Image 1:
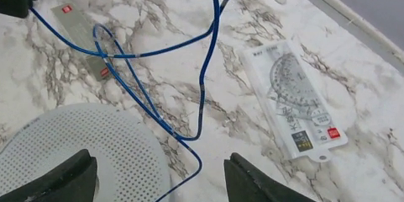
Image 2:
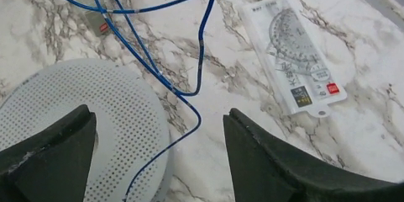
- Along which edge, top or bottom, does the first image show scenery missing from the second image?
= top
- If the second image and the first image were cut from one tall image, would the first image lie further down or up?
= up
